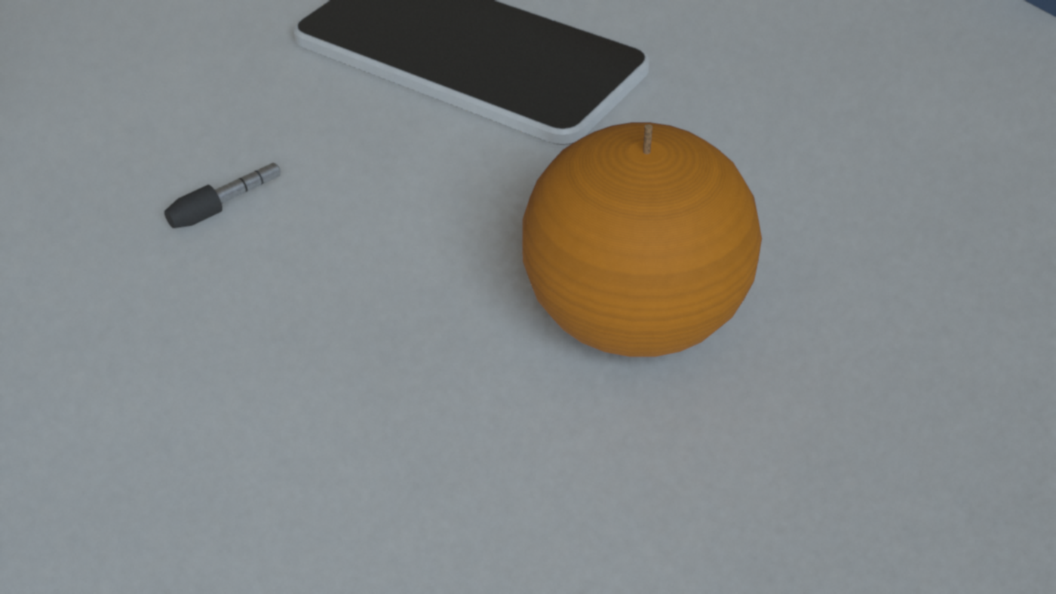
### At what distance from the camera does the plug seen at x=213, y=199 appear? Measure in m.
Somewhere near 0.518 meters.

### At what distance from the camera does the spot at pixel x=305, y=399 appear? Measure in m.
Somewhere near 0.453 meters.

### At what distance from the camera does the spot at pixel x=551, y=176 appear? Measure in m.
Somewhere near 0.439 meters.

